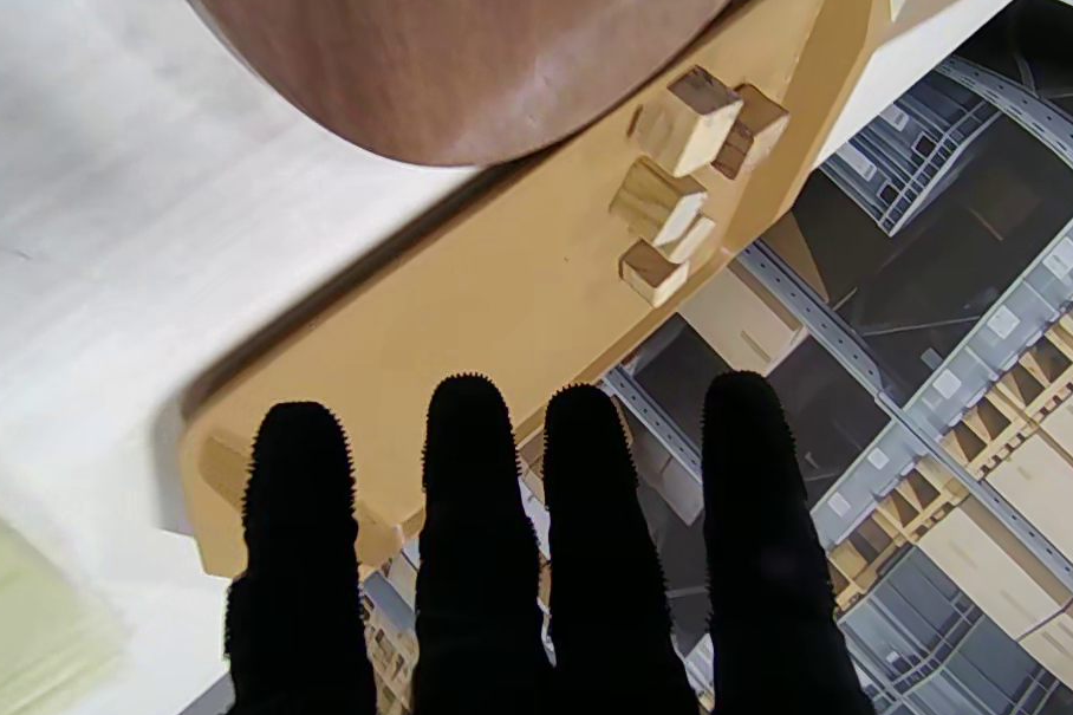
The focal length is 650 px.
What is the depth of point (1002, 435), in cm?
50.9
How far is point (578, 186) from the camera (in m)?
0.250
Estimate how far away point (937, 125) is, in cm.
55.0
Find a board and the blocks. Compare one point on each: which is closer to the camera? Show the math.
Board: pixel (473, 56), depth ≈ 15.2 cm
Blocks: pixel (684, 127), depth ≈ 23.2 cm
Compare the depths: 15.2 < 23.2
Closer: board
